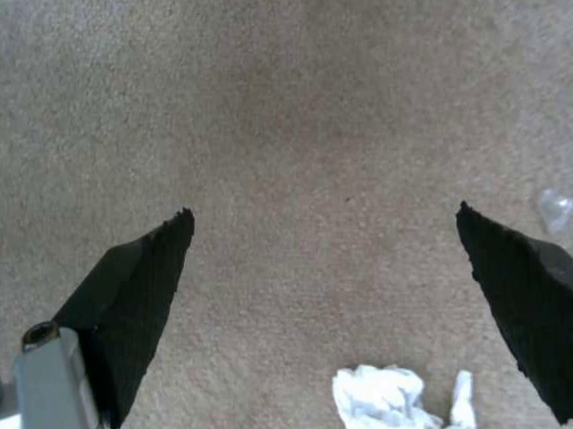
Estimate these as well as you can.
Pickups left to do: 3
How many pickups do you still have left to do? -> 3 pickups
The spot seen at [380, 399] farther than point [510, 259] by? No need to be exact. -> 0.11 meters
Say whether point [360, 55] is located less than 0.15 meters from the camera that shot this. -> no
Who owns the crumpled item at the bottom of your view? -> Can't tell from the photo
How far is point [469, 398] from where the picture was taken? No need to be exact. -> 0.21 meters
Tell me the distance between the spot seen at [380, 399] and point [510, 259]. No need to be exact. -> 0.14 meters
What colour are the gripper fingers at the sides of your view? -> Black
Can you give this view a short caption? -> Two gripper fingers reach over a speckled floor with a crumpled item lying on it.
